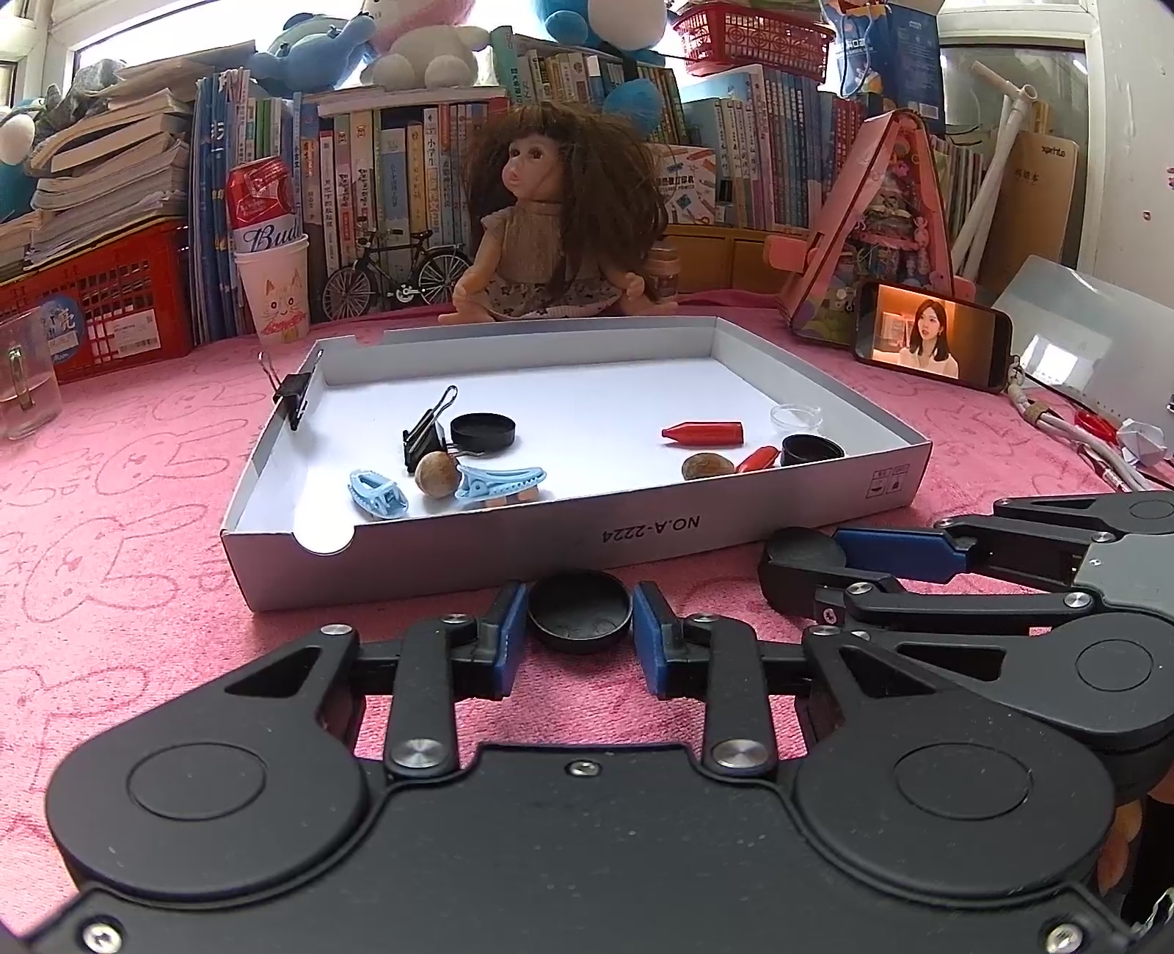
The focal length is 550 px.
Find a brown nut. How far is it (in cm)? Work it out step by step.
Location: (438, 475)
Endpoints: (429, 454), (444, 496)
Span in pixels = √((444 − 429)² + (496 − 454)²) = 45 px
Physical span ≈ 1.9 cm
Distance = focal length × physical span ÷ span in pixels = 550 × 1.9 ÷ 45 = 23.2 cm
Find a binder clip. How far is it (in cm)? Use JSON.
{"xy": [413, 439], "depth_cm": 25.8}
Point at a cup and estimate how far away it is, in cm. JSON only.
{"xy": [275, 282], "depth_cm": 42.8}
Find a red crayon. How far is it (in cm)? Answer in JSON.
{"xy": [695, 432], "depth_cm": 28.5}
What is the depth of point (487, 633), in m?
0.111
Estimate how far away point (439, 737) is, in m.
0.064
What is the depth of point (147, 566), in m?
0.177
